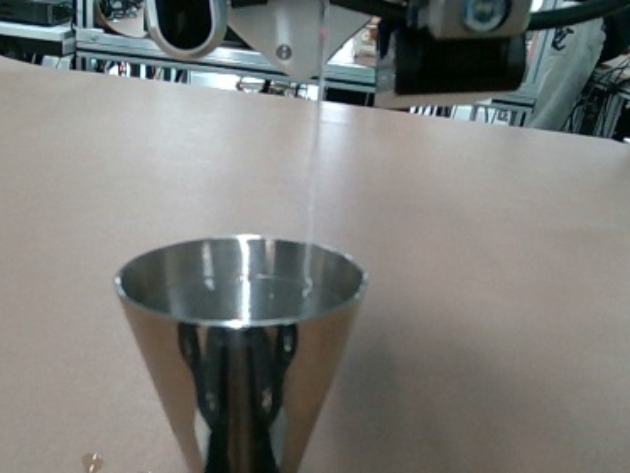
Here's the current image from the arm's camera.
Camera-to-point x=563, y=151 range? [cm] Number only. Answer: 102
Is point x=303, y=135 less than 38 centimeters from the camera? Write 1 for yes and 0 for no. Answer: 0
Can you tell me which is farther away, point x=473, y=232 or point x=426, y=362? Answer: point x=473, y=232
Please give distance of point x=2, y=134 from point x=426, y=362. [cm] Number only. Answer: 55
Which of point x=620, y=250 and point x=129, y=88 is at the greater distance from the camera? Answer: point x=129, y=88
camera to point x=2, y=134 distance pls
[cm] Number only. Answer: 70
